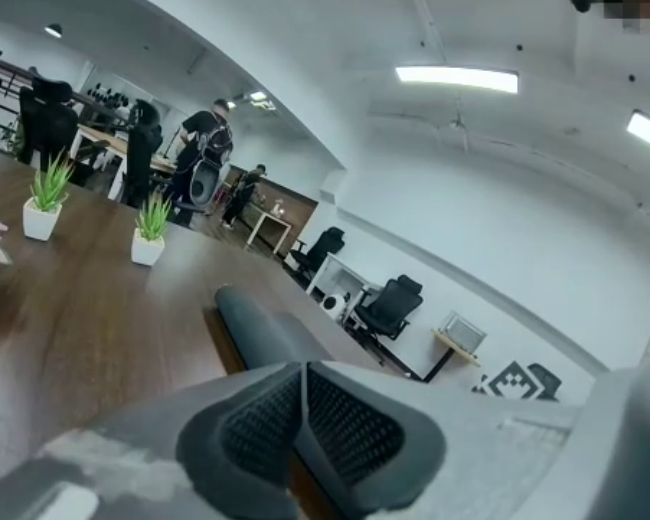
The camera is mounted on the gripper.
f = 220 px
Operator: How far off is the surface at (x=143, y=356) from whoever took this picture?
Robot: About 17.0 cm from the camera.
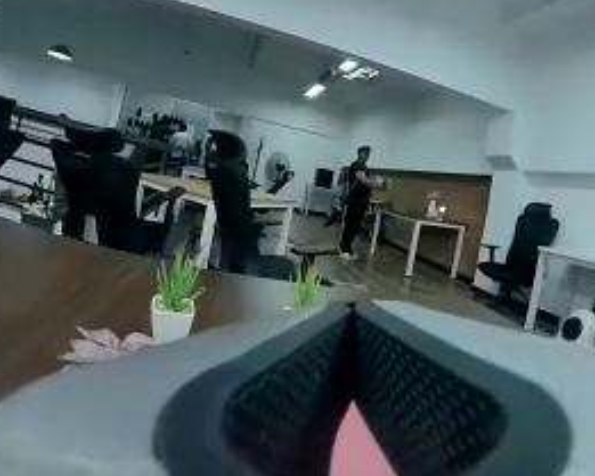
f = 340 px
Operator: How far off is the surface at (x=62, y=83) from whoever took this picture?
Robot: About 382.9 cm from the camera.
